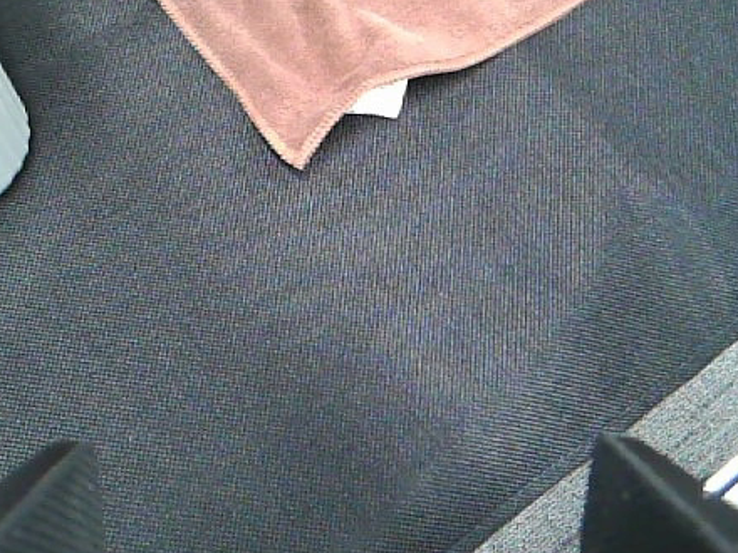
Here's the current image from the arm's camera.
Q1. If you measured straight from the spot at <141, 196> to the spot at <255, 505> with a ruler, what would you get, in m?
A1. Roughly 0.146 m.

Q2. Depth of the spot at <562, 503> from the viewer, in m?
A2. Roughly 0.324 m from the viewpoint.

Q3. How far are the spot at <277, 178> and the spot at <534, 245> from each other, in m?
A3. About 0.118 m apart.

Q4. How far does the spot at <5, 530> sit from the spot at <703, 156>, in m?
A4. approx 0.361 m

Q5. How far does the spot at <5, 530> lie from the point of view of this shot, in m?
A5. It's about 0.089 m away.

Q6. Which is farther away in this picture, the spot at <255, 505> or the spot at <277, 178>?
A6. I'd go with the spot at <277, 178>.

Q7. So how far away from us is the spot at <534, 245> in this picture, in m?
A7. The spot at <534, 245> sits about 0.365 m away.

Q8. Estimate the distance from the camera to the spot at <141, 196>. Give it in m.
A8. I'd estimate 0.368 m.

